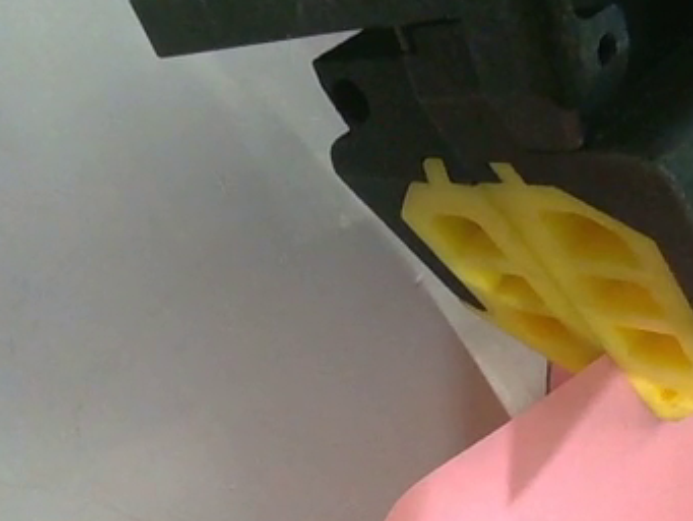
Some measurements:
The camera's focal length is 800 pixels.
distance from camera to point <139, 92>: 17cm
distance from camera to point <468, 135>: 9cm
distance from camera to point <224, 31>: 10cm
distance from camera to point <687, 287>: 9cm
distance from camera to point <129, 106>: 17cm
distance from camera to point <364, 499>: 14cm
